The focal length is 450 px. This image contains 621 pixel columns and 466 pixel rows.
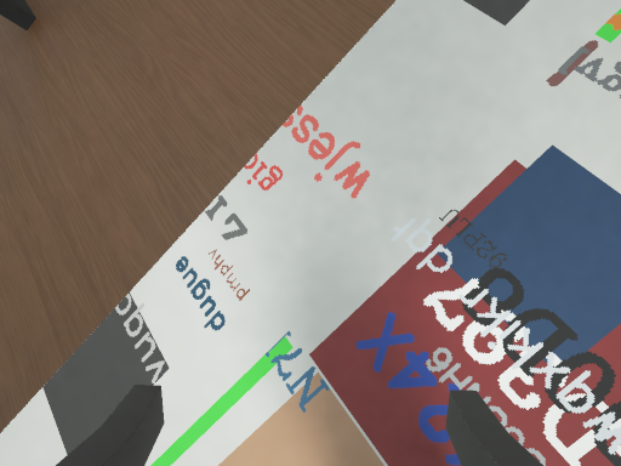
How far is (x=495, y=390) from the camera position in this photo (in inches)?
7.23

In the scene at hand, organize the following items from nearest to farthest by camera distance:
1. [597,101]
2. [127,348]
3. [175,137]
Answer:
[597,101]
[127,348]
[175,137]

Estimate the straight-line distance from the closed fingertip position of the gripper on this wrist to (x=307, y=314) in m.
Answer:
0.091

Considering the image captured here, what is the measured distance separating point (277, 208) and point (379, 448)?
0.129 meters

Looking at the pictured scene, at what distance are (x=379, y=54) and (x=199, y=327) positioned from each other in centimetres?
18.0

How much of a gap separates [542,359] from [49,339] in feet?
5.427

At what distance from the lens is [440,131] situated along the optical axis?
0.218m

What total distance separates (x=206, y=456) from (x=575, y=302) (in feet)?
0.625

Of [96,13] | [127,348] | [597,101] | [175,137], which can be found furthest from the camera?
[96,13]

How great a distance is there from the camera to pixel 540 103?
20.0 centimetres

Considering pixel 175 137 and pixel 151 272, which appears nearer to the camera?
pixel 151 272

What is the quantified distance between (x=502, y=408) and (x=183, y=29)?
5.353 feet

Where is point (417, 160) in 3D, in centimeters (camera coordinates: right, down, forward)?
(5.2, -3.5, 22.0)

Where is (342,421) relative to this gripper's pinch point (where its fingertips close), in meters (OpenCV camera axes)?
(0.016, 0.034, 0.071)

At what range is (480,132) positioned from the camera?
0.209 metres

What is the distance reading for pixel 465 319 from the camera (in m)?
0.194

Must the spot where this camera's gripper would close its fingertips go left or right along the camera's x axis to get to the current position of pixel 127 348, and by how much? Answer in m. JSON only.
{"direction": "left", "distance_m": 0.110}

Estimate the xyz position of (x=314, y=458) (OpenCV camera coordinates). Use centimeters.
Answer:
(0.2, 10.5, 21.0)

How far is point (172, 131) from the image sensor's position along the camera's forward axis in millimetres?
1449

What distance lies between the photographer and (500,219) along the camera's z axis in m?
0.197

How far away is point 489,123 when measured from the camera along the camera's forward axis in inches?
8.20

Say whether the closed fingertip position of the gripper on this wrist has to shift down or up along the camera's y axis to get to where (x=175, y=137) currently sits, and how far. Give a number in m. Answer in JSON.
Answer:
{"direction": "up", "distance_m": 0.355}

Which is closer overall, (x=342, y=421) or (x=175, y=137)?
(x=342, y=421)

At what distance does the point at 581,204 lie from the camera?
0.605ft

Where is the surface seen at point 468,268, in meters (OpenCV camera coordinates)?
(0.069, 0.016, 0.198)

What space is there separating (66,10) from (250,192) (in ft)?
6.939

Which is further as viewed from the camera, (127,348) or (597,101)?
(127,348)
